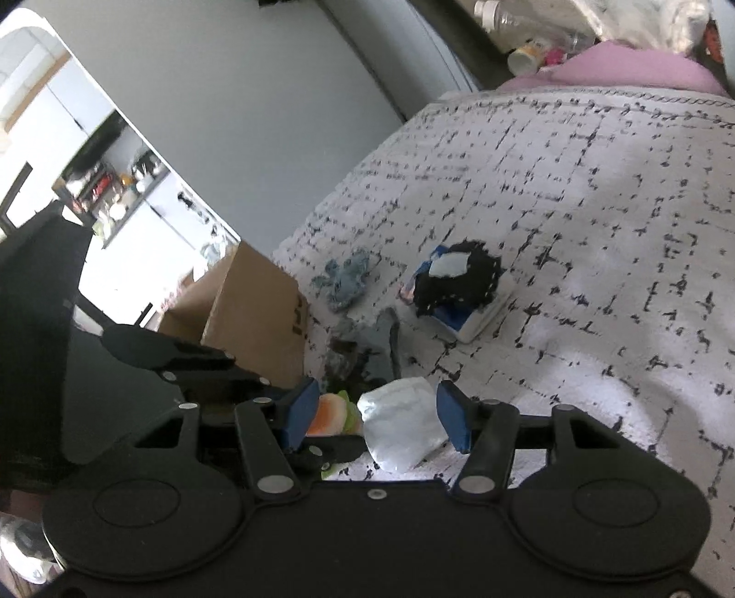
(1) What's the distance from my viewpoint to the open cardboard box at (x=248, y=313)?
Solution: Approximately 25.9 centimetres.
(2) From the camera's point of view, which is nearer: pixel (x=102, y=146) or the white tissue wad at (x=402, y=428)?
Solution: The white tissue wad at (x=402, y=428) is closest.
(3) Not the pixel distance, the real one: how far is the open cardboard box at (x=248, y=313) from the white tissue wad at (x=402, y=428)?
Solution: My estimate is 15.9 centimetres.
(4) Need depth of pixel (x=178, y=45) from the camera.
Solution: I'd say 85.3 centimetres.
(5) Which of pixel (x=189, y=195) and pixel (x=200, y=77) is at the front, depth-wise?
Solution: Pretty sure it's pixel (x=200, y=77).
(6) Please give distance of pixel (x=102, y=146) from pixel (x=200, y=77).
Solution: My estimate is 174.3 centimetres.
